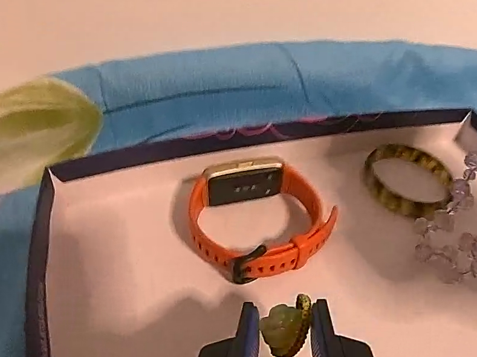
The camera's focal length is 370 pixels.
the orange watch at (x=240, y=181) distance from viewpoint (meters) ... 0.191
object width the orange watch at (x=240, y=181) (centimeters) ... 6.7
